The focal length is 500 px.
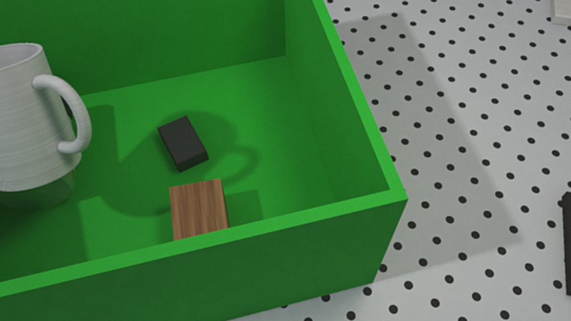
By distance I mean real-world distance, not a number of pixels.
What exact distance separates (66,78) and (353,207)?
38.6 cm

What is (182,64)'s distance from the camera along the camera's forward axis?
1.884 ft

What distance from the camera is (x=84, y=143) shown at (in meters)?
0.384

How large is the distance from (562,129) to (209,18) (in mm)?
401

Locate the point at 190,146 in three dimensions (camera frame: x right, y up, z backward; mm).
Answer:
(-98, 14, -515)

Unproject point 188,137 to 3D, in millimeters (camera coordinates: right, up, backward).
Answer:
(-101, 24, -520)

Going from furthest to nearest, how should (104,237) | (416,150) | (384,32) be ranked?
(384,32), (416,150), (104,237)

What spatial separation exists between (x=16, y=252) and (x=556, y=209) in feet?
1.730

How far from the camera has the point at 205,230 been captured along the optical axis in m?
0.440

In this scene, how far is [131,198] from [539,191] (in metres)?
0.413

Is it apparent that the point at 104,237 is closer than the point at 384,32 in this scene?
Yes

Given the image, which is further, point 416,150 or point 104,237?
point 416,150

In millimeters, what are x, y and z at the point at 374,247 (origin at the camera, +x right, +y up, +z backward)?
(67, -66, -377)

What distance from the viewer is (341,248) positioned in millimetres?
360

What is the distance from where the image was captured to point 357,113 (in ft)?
1.163

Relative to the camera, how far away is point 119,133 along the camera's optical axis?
0.547 metres

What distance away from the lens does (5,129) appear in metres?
0.367

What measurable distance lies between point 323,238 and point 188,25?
0.303 metres

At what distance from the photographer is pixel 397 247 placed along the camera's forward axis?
1.564 ft

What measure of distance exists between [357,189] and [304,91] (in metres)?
0.170

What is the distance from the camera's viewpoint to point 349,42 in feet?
2.025

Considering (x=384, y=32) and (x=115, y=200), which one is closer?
(x=115, y=200)

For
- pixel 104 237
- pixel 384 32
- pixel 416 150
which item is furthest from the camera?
pixel 384 32
